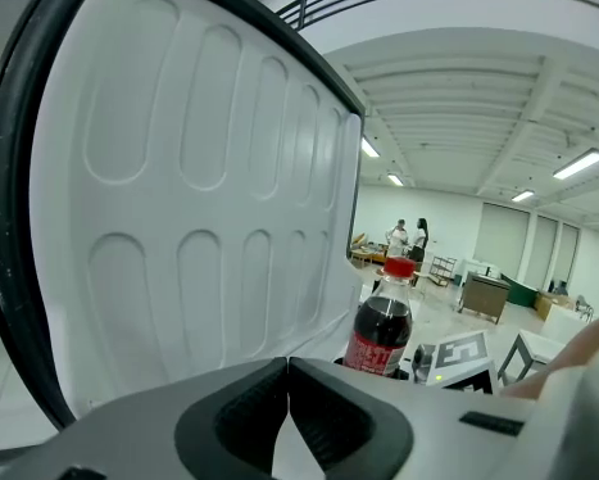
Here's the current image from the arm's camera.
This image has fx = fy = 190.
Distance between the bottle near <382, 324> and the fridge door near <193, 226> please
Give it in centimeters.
19.2
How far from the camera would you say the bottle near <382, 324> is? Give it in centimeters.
17.5
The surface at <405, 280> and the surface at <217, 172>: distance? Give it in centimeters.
19.7
